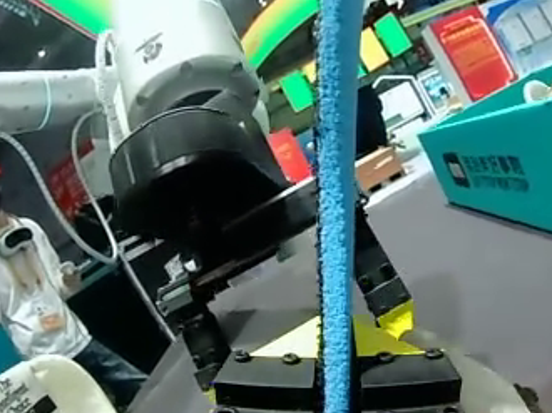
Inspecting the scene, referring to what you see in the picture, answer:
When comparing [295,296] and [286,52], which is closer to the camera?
[295,296]

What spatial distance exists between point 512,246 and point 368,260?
25.3 centimetres

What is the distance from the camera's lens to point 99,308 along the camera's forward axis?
6.693ft

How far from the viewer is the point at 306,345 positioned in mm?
96

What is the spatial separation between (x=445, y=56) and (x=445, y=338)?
7.719 metres

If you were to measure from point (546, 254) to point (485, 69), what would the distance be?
7.641 metres

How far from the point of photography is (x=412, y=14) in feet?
22.746

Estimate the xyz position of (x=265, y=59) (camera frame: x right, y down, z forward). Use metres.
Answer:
(-0.324, -3.274, 7.478)

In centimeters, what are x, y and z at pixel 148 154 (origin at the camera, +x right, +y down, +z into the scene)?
(-5.4, -2.1, 14.0)

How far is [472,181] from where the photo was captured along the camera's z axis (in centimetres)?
43.3

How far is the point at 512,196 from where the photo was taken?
0.339 metres

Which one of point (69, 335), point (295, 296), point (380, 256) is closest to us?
point (380, 256)

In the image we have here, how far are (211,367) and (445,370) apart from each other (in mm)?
146

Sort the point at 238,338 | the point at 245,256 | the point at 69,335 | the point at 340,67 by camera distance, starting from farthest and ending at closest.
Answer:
the point at 69,335, the point at 238,338, the point at 245,256, the point at 340,67

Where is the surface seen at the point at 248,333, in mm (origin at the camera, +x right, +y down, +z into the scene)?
(-48, 200, 536)

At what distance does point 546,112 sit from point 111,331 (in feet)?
7.985

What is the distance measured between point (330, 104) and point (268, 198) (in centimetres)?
12.4

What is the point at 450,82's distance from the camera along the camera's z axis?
642.4cm

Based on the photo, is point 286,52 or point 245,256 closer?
point 245,256

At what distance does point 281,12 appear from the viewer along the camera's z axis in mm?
6911

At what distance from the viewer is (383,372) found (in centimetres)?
7.8

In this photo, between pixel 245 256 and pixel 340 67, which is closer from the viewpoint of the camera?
pixel 340 67

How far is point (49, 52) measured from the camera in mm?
5545
